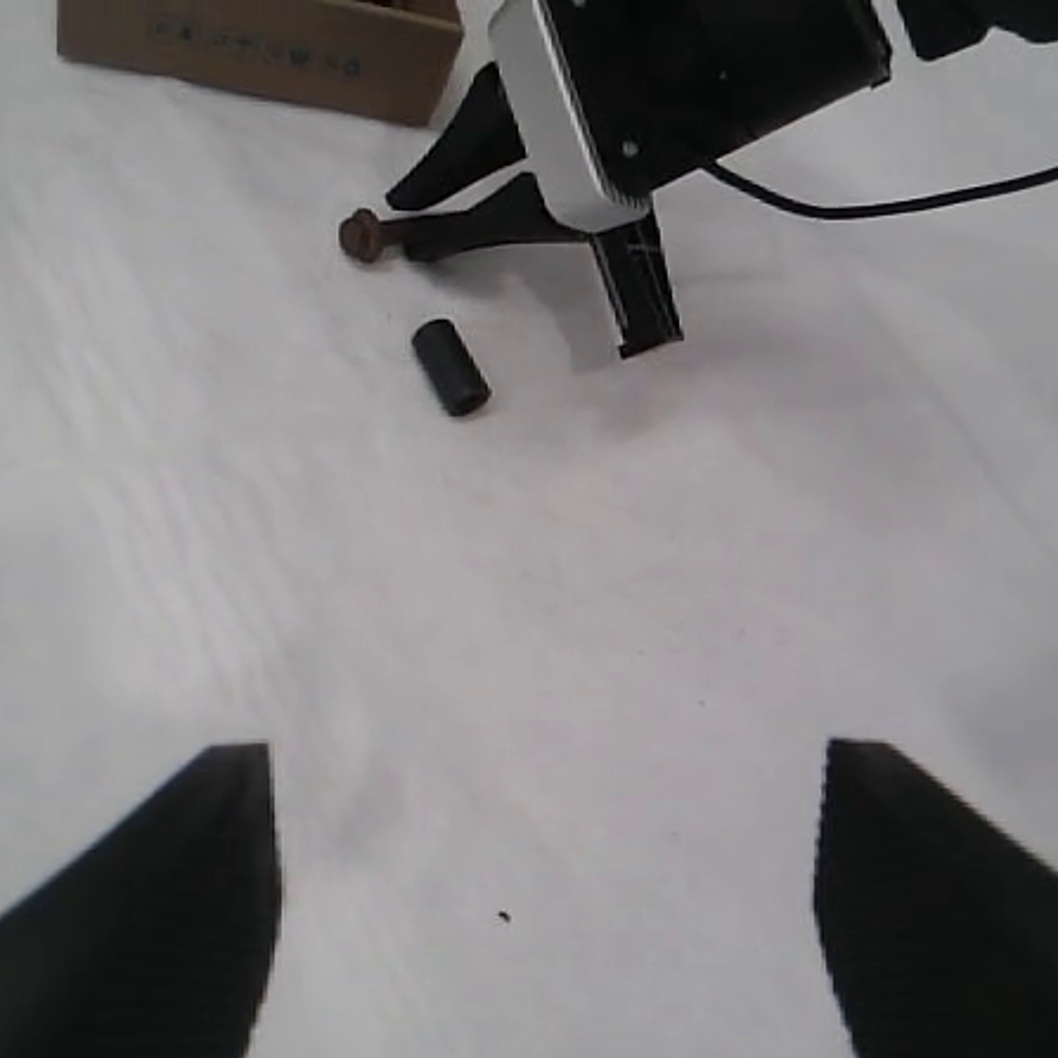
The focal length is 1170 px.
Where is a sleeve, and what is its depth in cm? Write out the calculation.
Position in the image: (453, 368)
Opposite edges: (426, 326), (473, 411)
Span in the image = sqrt((473 - 426)^2 + (411 - 326)^2) = 97 px
Real span ≈ 3.7 cm
Distance = focal length * real span / span in the image = 1170 * 3.7 / 97 = 44.6 cm
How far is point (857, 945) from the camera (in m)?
0.108
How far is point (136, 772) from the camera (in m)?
0.339
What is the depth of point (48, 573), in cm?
35.8
